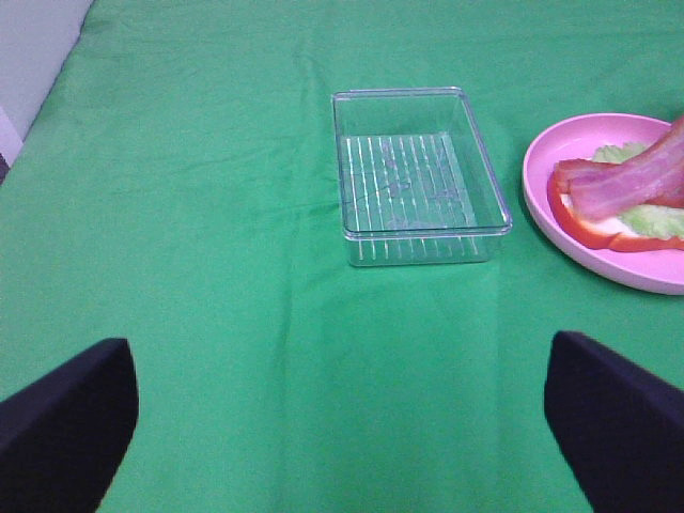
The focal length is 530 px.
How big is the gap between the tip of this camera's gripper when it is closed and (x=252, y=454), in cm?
25.6

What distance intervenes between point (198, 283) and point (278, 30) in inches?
16.13

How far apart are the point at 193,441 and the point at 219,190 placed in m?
0.234

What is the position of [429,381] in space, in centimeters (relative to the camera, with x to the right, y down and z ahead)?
(6.4, 10.6, 37.8)

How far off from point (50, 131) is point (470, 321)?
46.1 cm

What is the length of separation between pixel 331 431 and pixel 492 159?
317 millimetres

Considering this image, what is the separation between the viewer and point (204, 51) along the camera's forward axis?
0.660 m

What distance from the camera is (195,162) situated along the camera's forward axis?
52.6cm

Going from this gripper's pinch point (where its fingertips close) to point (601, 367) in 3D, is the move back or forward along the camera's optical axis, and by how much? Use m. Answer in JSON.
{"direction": "back", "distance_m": 0.021}

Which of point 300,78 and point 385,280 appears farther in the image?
point 300,78

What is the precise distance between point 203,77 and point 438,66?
28.2 cm

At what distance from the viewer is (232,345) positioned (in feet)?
1.294

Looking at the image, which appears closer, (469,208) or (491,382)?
(491,382)

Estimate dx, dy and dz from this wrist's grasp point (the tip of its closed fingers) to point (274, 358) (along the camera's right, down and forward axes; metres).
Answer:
(-0.048, 0.060, 0.267)

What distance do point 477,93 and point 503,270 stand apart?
255 mm

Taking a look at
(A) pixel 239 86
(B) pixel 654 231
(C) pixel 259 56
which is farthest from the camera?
(C) pixel 259 56

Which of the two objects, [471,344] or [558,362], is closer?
[558,362]

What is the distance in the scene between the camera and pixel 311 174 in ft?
1.697

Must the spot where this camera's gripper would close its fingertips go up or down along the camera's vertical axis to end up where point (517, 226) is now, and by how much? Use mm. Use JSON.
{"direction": "up", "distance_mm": 38}

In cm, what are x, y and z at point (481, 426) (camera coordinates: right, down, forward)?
(9.5, 13.1, 35.8)

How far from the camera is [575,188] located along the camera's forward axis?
1.540 feet

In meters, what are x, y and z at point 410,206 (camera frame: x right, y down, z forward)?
(0.066, -0.024, 0.489)

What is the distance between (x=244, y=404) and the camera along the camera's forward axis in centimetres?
36.5

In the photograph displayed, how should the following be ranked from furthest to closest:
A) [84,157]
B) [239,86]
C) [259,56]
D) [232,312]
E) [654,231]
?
[259,56] > [239,86] > [84,157] > [654,231] > [232,312]

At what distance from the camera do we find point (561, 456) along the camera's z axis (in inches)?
13.63

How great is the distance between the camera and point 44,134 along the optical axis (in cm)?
55.1

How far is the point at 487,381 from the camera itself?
1.243ft
